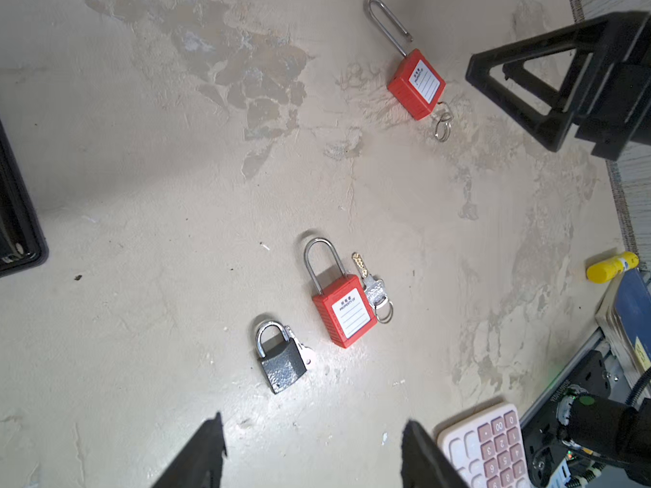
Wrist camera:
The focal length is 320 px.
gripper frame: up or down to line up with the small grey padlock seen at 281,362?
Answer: down
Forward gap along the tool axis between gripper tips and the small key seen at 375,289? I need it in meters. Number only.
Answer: 0.198
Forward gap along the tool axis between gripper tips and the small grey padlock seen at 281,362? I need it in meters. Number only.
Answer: 0.129
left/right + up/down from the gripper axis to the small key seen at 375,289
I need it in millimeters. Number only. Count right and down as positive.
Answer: [61, 77]
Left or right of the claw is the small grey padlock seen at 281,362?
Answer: left
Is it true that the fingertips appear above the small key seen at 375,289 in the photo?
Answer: no
